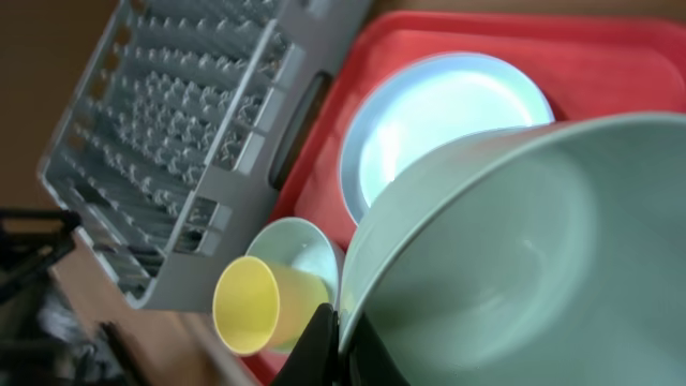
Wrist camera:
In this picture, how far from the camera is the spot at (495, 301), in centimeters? 14.5
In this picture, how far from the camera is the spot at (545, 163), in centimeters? 12.8
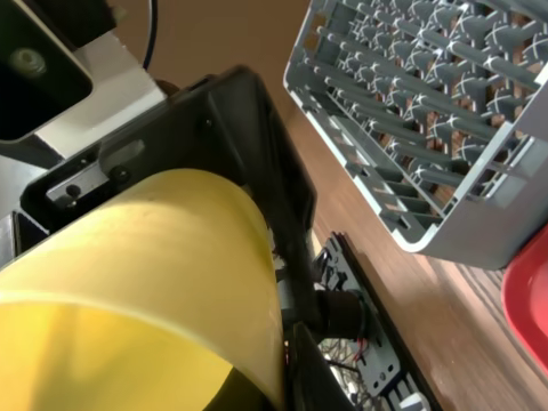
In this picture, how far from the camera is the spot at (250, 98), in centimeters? 13.2
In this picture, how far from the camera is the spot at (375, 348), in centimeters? 45.1
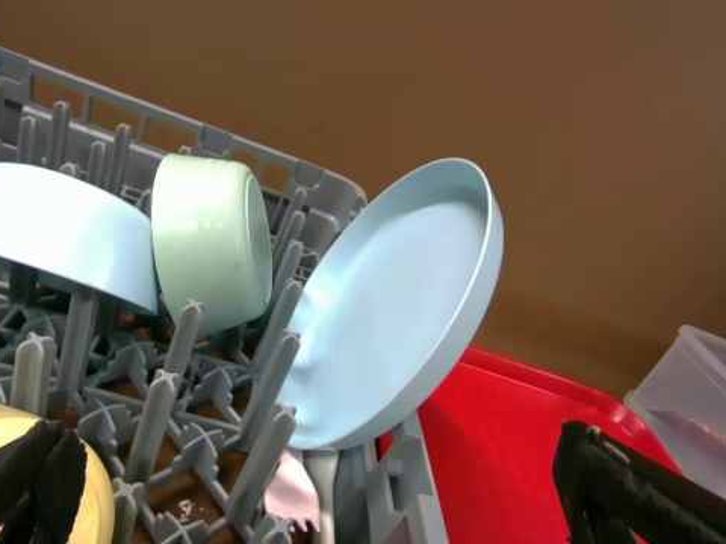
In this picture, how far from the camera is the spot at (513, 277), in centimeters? 69.5
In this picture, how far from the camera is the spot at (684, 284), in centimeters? 72.7
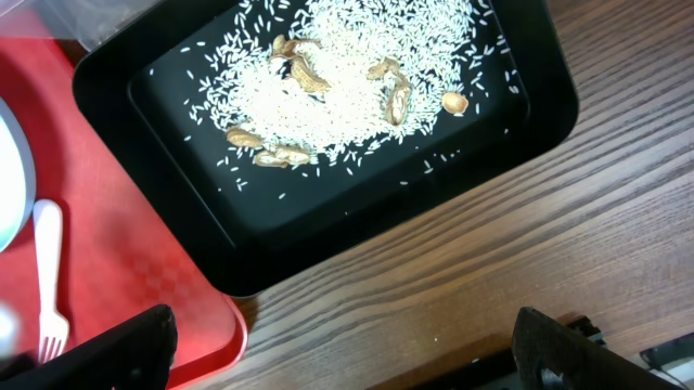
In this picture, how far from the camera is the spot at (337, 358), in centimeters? 32.1
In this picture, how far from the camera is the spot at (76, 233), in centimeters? 29.0
